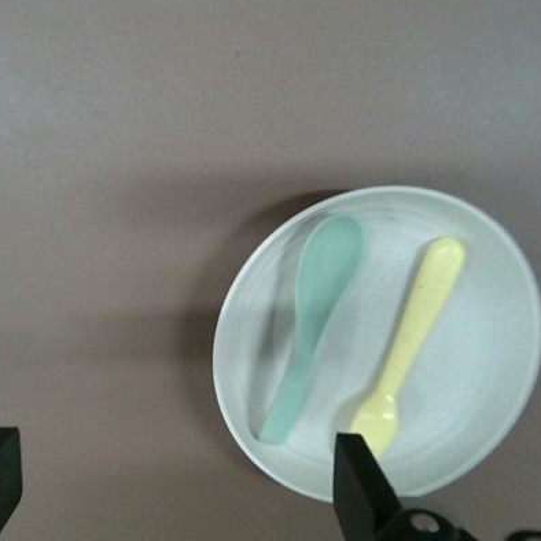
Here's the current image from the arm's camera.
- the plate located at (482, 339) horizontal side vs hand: right
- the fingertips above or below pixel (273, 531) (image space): above
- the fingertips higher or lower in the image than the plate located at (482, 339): lower
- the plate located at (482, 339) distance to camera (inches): 13.3
